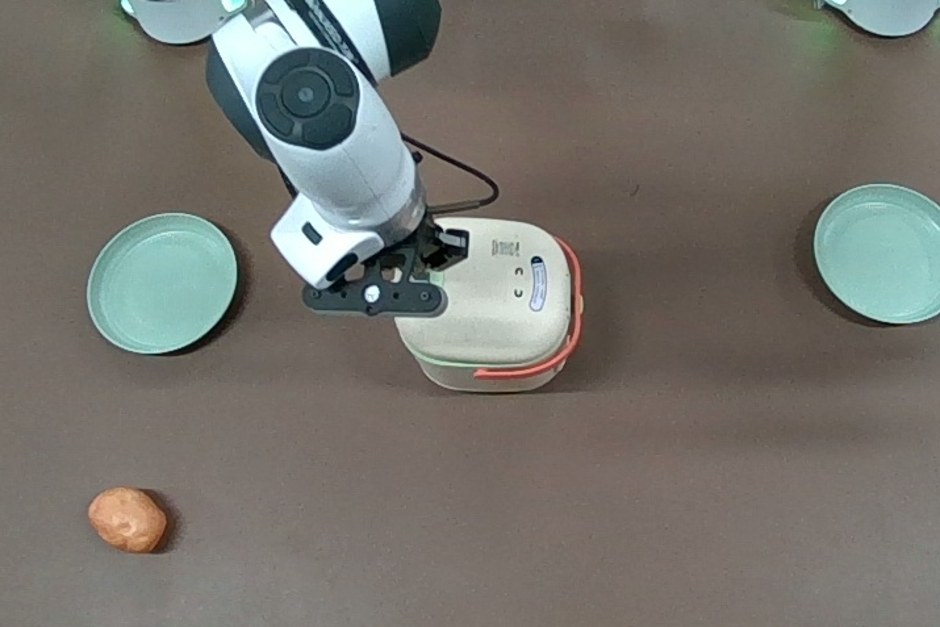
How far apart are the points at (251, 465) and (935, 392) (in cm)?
85.8
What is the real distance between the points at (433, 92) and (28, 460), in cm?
71.7
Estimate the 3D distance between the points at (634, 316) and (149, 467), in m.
0.64
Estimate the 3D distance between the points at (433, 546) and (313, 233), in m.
0.49
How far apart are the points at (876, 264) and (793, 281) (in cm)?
11.0
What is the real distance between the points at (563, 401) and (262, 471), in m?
0.38
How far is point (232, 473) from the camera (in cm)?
106.9
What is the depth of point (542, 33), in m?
1.28
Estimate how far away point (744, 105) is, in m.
1.24
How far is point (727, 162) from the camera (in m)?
1.21
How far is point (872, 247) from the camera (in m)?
1.15
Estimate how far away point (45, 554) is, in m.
1.04
